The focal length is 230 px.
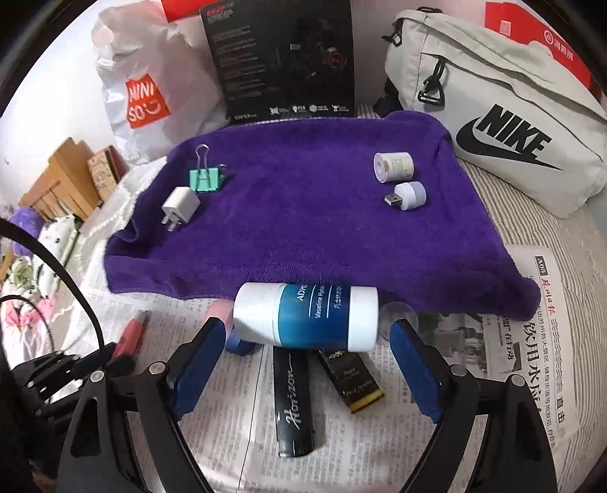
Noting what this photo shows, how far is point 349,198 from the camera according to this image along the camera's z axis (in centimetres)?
20.7

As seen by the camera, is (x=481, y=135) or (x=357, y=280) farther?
(x=481, y=135)

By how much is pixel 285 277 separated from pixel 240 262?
0.211 ft

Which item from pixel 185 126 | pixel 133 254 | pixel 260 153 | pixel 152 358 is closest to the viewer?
pixel 152 358

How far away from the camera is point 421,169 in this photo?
22.0cm

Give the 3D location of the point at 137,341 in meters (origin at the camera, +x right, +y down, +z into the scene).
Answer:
(-0.147, 0.072, 0.152)

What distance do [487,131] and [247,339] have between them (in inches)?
12.16

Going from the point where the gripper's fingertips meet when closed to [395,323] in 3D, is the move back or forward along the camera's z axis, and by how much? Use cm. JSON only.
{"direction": "back", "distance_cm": 2.6}

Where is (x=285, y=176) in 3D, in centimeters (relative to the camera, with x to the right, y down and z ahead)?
(-2.4, -8.7, 23.5)

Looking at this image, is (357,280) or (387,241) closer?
(357,280)

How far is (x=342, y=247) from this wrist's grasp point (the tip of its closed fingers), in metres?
0.070

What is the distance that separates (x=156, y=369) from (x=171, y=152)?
0.307 meters

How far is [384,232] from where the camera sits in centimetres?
18.1

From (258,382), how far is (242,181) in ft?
0.657

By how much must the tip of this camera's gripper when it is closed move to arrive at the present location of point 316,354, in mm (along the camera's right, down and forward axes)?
(4, 23, 7)

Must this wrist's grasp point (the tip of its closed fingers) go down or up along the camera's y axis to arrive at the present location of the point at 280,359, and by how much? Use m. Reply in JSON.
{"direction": "down", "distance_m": 0.025}

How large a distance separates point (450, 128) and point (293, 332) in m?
0.277

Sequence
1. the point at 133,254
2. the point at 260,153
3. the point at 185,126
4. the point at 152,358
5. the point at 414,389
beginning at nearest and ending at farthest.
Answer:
the point at 414,389, the point at 152,358, the point at 133,254, the point at 260,153, the point at 185,126

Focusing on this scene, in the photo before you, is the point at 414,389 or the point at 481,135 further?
the point at 481,135

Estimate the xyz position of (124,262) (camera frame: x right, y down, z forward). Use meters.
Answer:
(-0.160, 0.004, 0.158)

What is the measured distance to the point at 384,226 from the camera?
0.185 meters

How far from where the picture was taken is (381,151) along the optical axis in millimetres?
239

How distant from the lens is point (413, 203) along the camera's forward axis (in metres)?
0.178

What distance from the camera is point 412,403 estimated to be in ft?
0.375

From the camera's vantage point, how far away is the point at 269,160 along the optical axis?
0.838 ft

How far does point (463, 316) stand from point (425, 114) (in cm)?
23.0

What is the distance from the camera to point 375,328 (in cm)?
10.3
